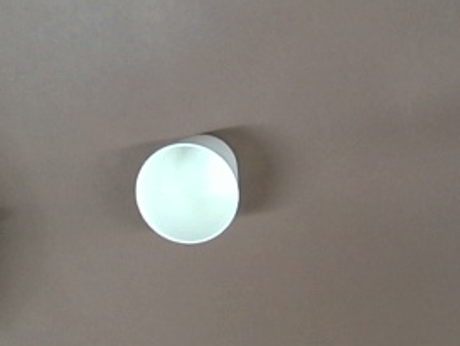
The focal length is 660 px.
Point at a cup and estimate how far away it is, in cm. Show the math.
Location: (187, 183)
Edge pixels: (187, 139), (187, 243)
Apparent size = 243 - 139 = 104 px
True size ≈ 7.9 cm
Depth = focal length × true size / apparent size = 660 × 7.9 / 104 = 50.1 cm
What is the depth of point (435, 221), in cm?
55.5
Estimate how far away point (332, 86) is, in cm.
53.9
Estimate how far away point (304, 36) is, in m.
0.532
